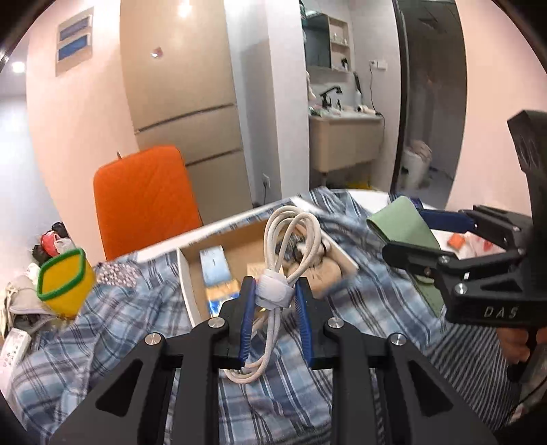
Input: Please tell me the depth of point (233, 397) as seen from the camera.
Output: 7.2 inches
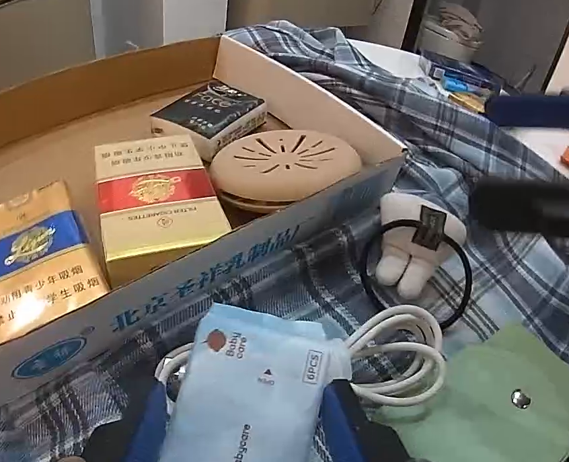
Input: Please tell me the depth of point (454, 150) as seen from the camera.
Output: 11.3 inches
